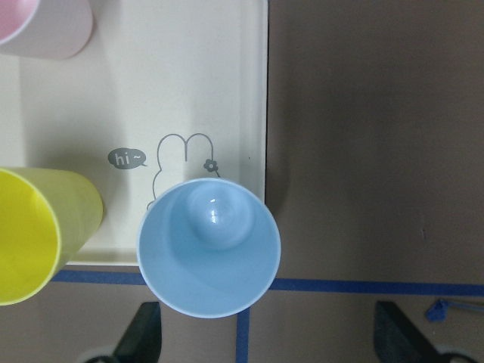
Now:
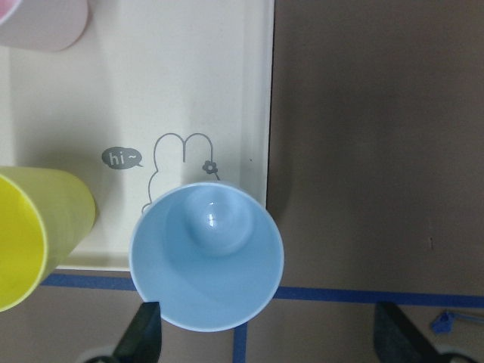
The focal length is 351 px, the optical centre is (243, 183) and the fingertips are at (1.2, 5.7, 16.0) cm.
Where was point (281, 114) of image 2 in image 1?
[277, 114]
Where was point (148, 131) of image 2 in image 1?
[151, 132]
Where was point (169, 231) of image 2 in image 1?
[173, 226]
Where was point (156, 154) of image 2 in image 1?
[159, 154]
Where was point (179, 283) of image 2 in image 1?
[184, 275]
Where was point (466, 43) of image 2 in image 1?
[453, 43]
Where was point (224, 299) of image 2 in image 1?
[225, 288]
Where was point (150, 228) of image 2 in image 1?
[155, 224]
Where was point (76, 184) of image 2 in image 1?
[84, 184]
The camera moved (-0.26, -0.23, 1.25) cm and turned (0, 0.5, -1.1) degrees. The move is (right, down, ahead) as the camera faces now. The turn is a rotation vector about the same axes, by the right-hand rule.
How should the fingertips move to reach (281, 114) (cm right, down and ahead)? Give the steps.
Same point in image 1: (277, 114)
Lens distortion: small
With the camera's turn undone = (277, 114) rotated by (0, -0.5, 1.1) degrees = (275, 115)
Disparity in x = 275 - 281 = -6 px, too small to triangulate
Depth by eye ≈ 24.9 cm
Right of the camera = (x - centre x) · depth / focal length = (281 - 243) · 24.9 / 351 = 2.7 cm
Down from the camera = (y - centre y) · depth / focal length = (114 - 183) · 24.9 / 351 = -4.9 cm
Offset = (right, down, depth) - fingertips = (2.7, -4.9, 24.9) - (1.2, 5.7, 16.0) = (1.5, -10.6, 8.9) cm
Between the fingers? no
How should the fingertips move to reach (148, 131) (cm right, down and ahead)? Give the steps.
Same point in image 1: (151, 132)
Lens distortion: small
With the camera's turn undone = (151, 132) rotated by (0, -0.5, 1.1) degrees = (149, 130)
Disparity in x = 149 - 148 = 1 px, too small to triangulate
Depth by eye ≈ 24.8 cm
Right of the camera = (x - centre x) · depth / focal length = (148 - 243) · 24.8 / 351 = -6.7 cm
Down from the camera = (y - centre y) · depth / focal length = (131 - 183) · 24.8 / 351 = -3.7 cm
Offset = (right, down, depth) - fingertips = (-6.7, -3.7, 24.8) - (1.2, 5.7, 16.0) = (-7.9, -9.4, 8.8) cm
Between the fingers? no
